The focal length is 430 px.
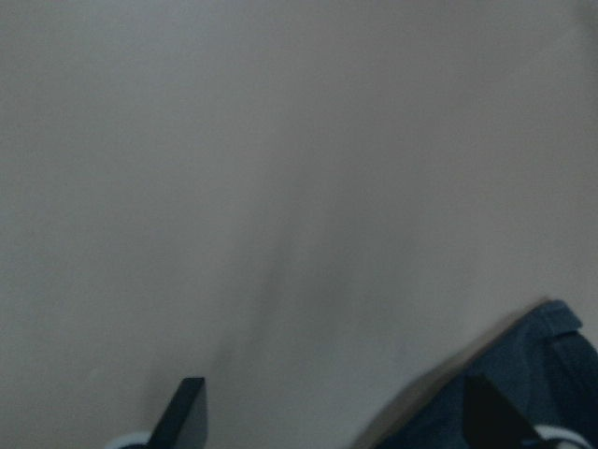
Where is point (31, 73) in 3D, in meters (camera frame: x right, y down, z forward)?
(-0.109, -0.062, 0.176)

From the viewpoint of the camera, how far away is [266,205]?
20.5 cm

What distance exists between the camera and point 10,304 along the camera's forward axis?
0.512 feet

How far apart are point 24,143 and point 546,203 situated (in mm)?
298

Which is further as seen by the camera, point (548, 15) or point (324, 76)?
point (548, 15)

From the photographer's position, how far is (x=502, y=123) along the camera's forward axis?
29.2 cm

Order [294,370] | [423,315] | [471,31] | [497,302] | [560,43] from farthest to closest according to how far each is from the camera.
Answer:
[560,43] → [471,31] → [497,302] → [423,315] → [294,370]

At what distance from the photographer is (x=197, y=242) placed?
188 millimetres

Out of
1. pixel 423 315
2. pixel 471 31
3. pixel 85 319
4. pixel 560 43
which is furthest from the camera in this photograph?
pixel 560 43

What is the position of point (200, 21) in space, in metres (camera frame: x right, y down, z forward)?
(-0.049, -0.102, 0.216)

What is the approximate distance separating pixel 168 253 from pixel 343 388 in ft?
0.326

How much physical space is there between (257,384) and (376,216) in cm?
10.5

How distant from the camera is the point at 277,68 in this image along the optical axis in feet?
0.747

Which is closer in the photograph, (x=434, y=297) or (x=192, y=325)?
(x=192, y=325)

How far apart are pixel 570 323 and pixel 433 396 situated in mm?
111

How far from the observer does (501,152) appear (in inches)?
11.17

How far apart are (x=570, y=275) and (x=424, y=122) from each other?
0.459 ft

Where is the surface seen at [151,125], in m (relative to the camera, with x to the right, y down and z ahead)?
(-0.065, -0.044, 0.191)

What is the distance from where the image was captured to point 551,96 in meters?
0.324

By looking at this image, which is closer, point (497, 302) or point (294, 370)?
point (294, 370)

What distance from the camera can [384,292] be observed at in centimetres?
22.2

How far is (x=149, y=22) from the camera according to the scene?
0.204 metres

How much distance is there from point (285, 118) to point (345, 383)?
0.132 meters
